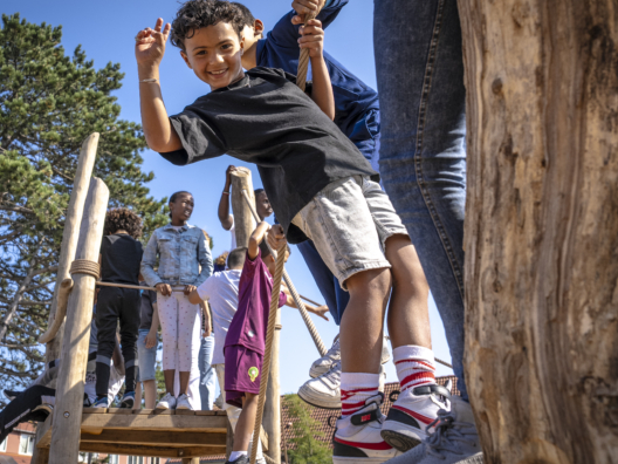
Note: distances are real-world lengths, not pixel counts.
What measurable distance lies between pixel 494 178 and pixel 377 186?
1.29 m

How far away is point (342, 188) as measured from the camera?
2.04 m

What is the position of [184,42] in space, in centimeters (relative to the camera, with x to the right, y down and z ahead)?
(-50, -76, 249)

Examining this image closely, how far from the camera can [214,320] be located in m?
4.77

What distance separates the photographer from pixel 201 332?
596cm

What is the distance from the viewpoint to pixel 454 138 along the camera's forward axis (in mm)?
1931

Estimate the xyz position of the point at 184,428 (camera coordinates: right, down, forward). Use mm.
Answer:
(-984, 1545, 4919)

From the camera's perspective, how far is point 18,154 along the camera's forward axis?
16476 millimetres

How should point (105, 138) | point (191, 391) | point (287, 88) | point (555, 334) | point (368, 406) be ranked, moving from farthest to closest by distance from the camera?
point (105, 138) > point (191, 391) > point (287, 88) > point (368, 406) > point (555, 334)

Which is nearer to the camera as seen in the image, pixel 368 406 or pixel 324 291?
pixel 368 406

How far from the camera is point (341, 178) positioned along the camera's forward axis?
2.03 meters

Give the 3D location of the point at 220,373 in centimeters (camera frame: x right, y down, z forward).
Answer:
(-70, 112, 497)

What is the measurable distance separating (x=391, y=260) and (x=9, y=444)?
33225mm

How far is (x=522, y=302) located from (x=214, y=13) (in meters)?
1.92

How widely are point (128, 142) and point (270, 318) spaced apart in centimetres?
1743

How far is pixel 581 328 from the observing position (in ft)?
2.94

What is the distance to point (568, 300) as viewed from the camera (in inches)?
36.0

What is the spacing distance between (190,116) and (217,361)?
3.09 meters

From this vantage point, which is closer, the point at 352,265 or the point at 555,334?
the point at 555,334

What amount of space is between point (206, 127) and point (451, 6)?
33.5 inches

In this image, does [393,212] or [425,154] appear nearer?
[425,154]

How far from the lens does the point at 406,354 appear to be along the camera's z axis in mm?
1957

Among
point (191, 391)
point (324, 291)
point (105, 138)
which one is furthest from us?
point (105, 138)
